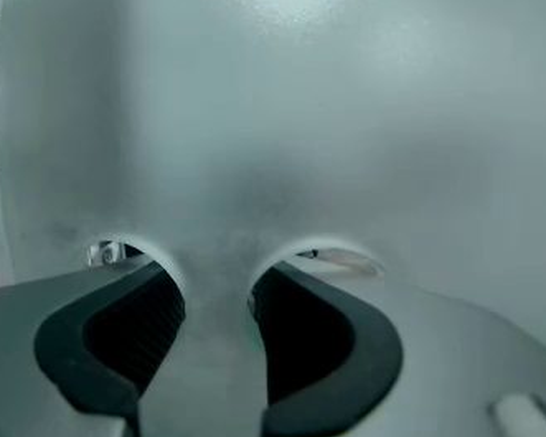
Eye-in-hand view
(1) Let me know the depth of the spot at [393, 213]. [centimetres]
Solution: about 12.1cm
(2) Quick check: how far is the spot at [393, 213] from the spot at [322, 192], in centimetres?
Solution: about 3.8cm
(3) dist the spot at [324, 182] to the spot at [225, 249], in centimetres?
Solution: about 5.4cm
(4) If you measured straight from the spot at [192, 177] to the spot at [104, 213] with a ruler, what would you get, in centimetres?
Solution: about 4.8cm
